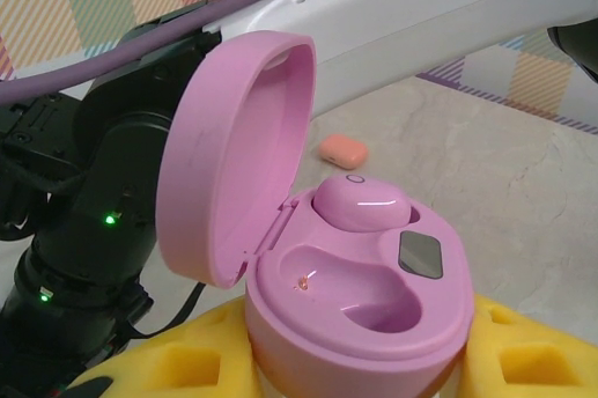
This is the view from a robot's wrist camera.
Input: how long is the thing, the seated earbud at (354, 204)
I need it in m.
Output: 0.021 meters end to end.
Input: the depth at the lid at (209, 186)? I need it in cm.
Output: The lid at (209, 186) sits about 5.6 centimeters away.
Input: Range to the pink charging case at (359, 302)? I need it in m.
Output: Close to 0.076 meters.
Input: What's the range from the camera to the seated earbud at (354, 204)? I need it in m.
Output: 0.092 meters.
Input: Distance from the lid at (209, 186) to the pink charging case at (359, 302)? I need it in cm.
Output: That's roughly 3.4 centimeters.
